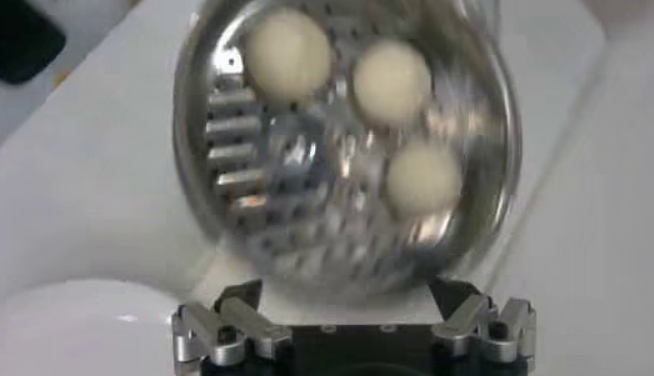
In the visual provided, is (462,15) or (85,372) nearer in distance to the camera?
(462,15)

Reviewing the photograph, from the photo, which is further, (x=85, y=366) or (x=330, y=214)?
(x=85, y=366)

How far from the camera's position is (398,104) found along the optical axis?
37.3 cm

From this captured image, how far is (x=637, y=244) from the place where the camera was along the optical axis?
0.443m

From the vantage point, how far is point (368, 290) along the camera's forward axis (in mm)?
374

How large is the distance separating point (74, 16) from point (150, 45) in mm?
614

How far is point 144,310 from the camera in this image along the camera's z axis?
0.433m

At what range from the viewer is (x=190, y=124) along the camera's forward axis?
0.337 meters

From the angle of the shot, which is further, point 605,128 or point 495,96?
point 605,128

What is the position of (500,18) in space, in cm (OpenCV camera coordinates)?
(26.9, -26.3, 63.8)

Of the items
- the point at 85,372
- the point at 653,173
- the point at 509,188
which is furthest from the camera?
the point at 653,173

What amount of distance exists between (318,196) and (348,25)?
170 mm

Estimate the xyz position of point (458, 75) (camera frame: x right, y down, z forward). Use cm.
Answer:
(13.0, -11.1, 40.9)

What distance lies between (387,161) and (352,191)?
47 mm

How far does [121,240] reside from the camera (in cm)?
45.2

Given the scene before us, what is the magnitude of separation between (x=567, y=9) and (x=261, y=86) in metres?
0.600

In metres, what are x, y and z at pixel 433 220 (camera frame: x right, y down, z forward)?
(0.099, 0.030, 0.384)

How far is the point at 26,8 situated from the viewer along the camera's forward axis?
2.762 feet

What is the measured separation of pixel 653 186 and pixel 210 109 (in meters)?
0.493

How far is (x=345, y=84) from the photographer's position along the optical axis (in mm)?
392

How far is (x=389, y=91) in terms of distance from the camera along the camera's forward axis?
14.49 inches

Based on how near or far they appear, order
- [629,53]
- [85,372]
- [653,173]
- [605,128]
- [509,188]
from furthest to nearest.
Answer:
[629,53] → [605,128] → [653,173] → [85,372] → [509,188]

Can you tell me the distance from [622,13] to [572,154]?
1.131 feet
